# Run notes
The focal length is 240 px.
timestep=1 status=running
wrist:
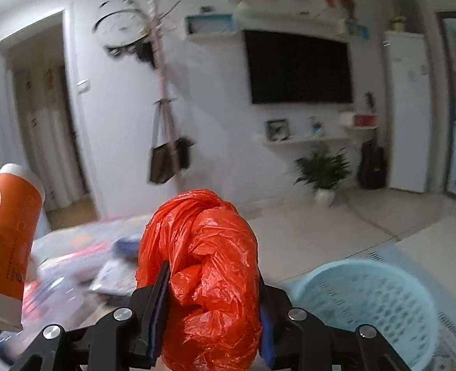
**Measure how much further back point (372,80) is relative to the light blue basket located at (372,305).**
1.638 m.

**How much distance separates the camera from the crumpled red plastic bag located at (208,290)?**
Approximately 0.089 m.

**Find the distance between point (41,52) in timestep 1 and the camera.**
It's roughly 2.074 m from the lens.

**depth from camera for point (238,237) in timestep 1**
Roughly 0.104 m.

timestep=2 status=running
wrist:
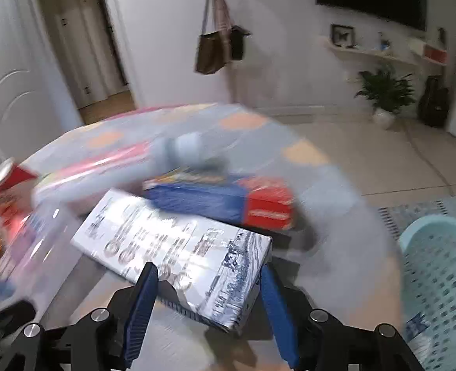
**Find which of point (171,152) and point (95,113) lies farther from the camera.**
Point (95,113), it's more distant.

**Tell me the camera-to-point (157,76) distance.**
Roughly 1.524 m.

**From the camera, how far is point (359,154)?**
It's roughly 1.401 m from the lens.

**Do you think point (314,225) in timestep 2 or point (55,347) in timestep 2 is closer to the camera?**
Point (55,347) in timestep 2 is in front.

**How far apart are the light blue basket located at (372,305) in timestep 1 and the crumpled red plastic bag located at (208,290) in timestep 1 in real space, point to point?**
The distance is about 0.462 m.

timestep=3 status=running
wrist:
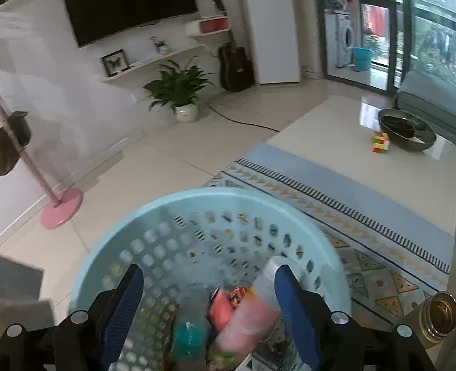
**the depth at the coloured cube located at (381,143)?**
The camera is 0.682 m from the coloured cube located at (381,143).

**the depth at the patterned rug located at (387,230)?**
I'd estimate 0.471 m.

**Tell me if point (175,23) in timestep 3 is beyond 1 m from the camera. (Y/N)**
Y

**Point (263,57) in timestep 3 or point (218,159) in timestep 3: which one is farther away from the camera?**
Point (263,57) in timestep 3 is deeper.

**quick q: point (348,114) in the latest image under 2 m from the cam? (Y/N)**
Y

